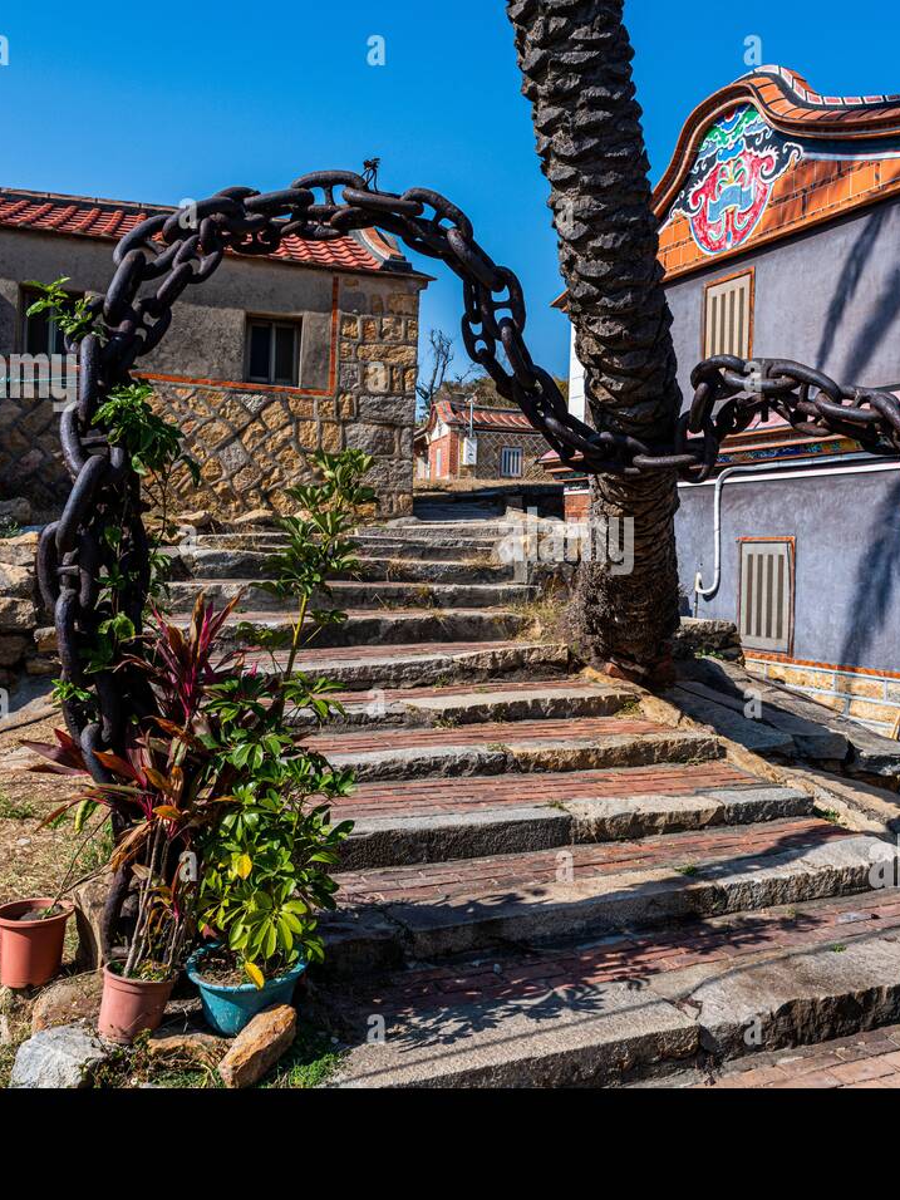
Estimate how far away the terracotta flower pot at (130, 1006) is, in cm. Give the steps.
Endpoints: (133, 977), (124, 1044)
Real span ≈ 22.4 cm
Span in pixels = √((133 - 124)² + (1044 - 977)²) = 68 px
Focal length ≈ 1030 px
Depth = focal length · real span / span in pixels = 1030 · 22.4 / 68 = 339.3 cm
